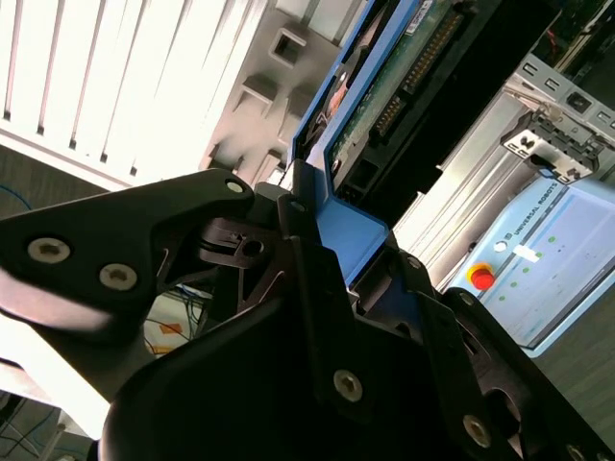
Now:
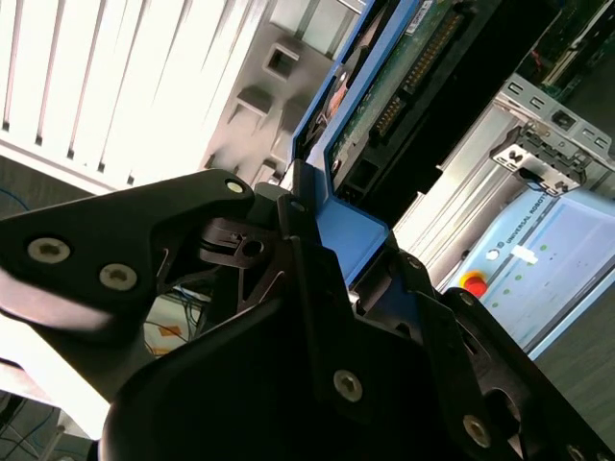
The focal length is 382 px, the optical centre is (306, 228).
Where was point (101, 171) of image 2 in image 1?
[103, 161]
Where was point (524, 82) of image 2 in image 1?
[539, 62]
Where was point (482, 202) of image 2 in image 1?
[490, 193]
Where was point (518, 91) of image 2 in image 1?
[533, 72]
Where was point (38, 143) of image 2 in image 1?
[40, 133]
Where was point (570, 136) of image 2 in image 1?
[585, 120]
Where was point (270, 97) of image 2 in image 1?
[276, 85]
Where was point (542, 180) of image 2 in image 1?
[554, 167]
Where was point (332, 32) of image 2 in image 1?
[340, 17]
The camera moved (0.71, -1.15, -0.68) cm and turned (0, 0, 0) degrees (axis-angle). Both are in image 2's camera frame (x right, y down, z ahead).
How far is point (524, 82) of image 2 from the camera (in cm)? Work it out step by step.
In image 1: (539, 62)
Lens distortion: small
Without the rotation = (539, 62) rotated by (0, 0, 0) degrees = (539, 62)
Shift in y = 62 − 82 = -20 px
Pixels from centre = 62 − 228 = -166 px
Depth = (focal length × move down − pixels from centre × move ahead) ÷ shift = (382 × (-1.15) − (-166) × (-0.68)) ÷ (-20) = (-439.3 − 112.88) ÷ (-20) = -552.18 ÷ (-20) = 27.6 cm
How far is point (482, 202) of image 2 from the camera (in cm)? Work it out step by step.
In image 1: (490, 193)
Lens distortion: small
Without the rotation = (490, 193) rotated by (0, 0, 0) degrees = (490, 193)
Shift in y = 193 − 202 = -9 px, too small to triangulate
Estimated depth ≈ 51.9 cm
